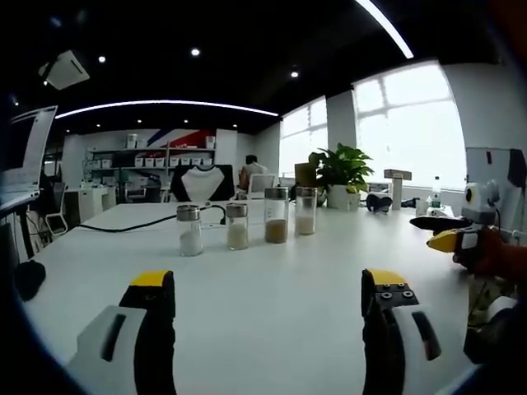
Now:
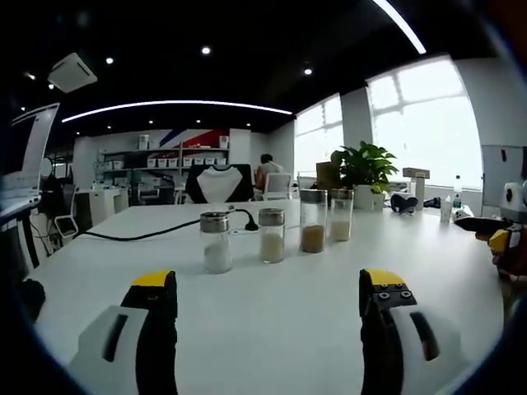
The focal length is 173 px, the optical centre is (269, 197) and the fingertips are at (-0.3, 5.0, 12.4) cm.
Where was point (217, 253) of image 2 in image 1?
[190, 239]
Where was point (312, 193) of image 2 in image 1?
[275, 190]
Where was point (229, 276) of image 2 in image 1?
[200, 259]
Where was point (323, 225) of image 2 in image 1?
[285, 218]
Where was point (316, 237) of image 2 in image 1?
[279, 229]
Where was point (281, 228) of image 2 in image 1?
[245, 219]
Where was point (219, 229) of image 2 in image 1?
[192, 218]
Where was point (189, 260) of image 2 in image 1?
[169, 247]
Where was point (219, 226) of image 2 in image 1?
[191, 216]
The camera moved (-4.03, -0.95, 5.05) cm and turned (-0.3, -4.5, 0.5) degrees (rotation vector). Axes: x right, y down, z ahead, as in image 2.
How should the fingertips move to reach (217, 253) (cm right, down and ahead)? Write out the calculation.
Match in image 1: (190, 239)
Lens distortion: small
With the camera's turn undone = (190, 239) rotated by (0.3, 4.5, -0.5) degrees = (206, 237)
Parallax in y = 237 - 253 = -16 px
Pixels from centre = 237 - 197 = 40 px
Depth = (focal length * move down - pixels from centre * move ahead) / parallax = (173 * (-0.95) - 40 * 5.05) / (-16) = (-164.35 - 202) / (-16) = -366.35 / (-16) = 22.9 cm
Right of the camera ≈ -7.3 cm
Down from the camera ≈ 8.1 cm
Offset = (right, down, depth) - fingertips = (-7.3, 8.1, 22.9) - (-0.3, 5.0, 12.4) = (-7.0, 3.1, 10.5) cm
Is that point where the fingertips would close? no
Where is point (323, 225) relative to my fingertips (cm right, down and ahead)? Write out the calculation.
Match in image 1: (285, 218)
Lens distortion: too large to triangulate
Depth by eye ≈ 32.3 cm
Right of the camera ≈ 10.5 cm
Down from the camera ≈ 5.5 cm
Offset = (right, down, depth) - fingertips = (10.5, 5.5, 32.3) - (-0.3, 5.0, 12.4) = (10.8, 0.5, 19.9) cm
Is that point where the fingertips would close? no
